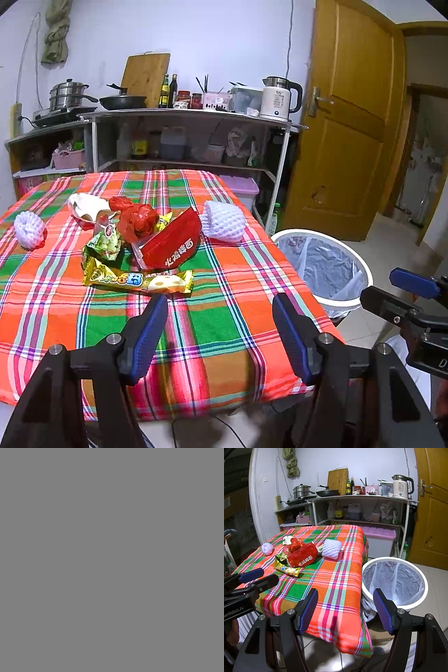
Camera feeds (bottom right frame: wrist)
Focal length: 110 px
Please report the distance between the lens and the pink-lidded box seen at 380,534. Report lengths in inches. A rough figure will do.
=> Around 40 in.
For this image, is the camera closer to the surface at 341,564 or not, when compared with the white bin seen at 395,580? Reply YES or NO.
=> YES.
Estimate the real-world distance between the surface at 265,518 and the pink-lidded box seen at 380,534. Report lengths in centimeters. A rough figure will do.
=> Around 156 cm.
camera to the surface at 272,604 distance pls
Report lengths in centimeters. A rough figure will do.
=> Around 20 cm.
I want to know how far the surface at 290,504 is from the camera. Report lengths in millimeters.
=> Around 1222 mm.
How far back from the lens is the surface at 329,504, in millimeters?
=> Around 1371 mm.
